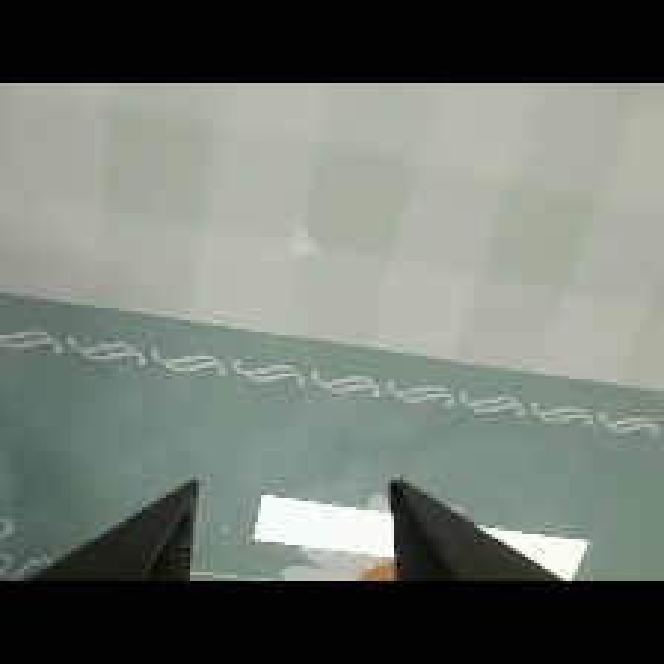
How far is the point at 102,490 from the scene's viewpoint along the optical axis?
0.334 m

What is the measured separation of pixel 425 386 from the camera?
1.049ft

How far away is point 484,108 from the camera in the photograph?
0.268 m

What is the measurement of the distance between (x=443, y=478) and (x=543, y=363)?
7.5 cm

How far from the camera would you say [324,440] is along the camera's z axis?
328 mm

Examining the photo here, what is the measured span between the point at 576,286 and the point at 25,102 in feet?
0.789

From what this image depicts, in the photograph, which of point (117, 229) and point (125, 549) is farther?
point (117, 229)

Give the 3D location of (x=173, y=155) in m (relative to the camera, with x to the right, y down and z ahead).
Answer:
(-0.045, -0.085, 0.269)

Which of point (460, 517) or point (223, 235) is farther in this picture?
point (223, 235)

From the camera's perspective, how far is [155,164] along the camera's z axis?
0.270 meters

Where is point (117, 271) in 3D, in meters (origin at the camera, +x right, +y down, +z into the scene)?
(-0.073, -0.042, 0.289)

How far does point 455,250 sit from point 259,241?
8.4cm

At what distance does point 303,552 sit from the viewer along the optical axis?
1.151 ft

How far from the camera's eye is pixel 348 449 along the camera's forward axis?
1.086 ft

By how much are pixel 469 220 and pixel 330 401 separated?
0.335ft

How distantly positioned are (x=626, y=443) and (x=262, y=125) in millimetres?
233

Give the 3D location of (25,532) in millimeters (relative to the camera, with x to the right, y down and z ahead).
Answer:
(-131, 81, 340)

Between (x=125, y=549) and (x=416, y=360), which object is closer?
(x=125, y=549)

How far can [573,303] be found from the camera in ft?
1.005

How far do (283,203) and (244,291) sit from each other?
42 millimetres

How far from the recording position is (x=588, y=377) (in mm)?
322
